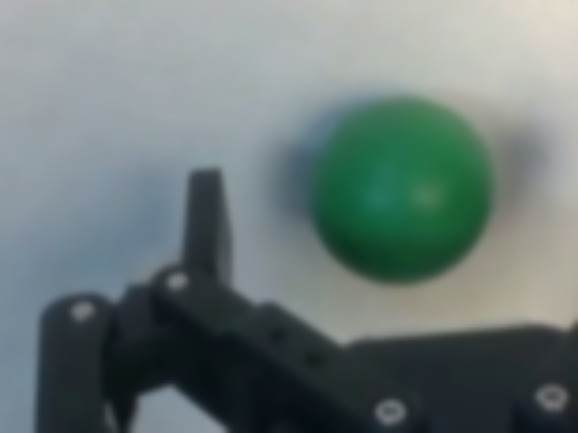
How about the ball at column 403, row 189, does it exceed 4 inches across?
No

